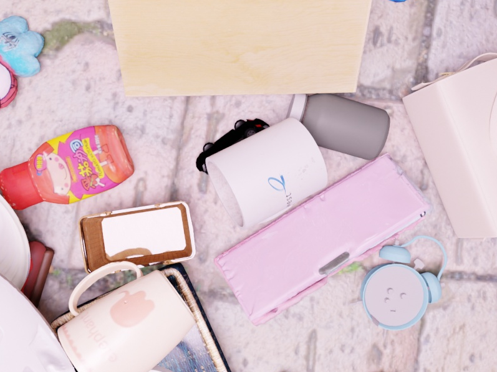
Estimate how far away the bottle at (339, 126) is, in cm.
63.5
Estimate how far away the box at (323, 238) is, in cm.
62.1
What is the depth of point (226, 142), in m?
0.617
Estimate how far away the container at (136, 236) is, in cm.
61.2
